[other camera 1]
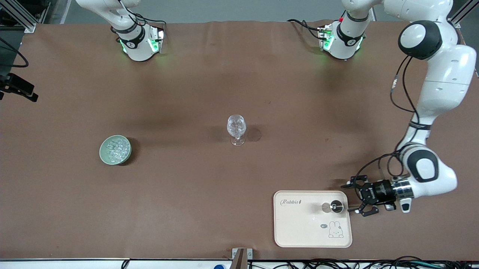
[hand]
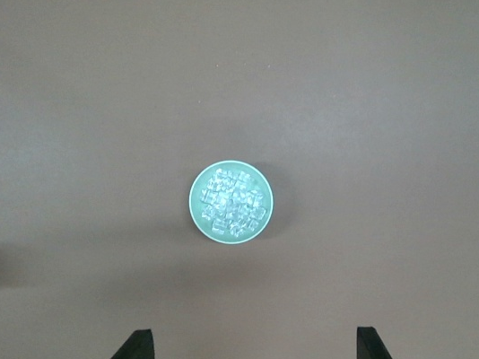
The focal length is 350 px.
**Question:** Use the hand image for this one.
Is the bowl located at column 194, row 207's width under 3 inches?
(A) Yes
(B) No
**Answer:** B

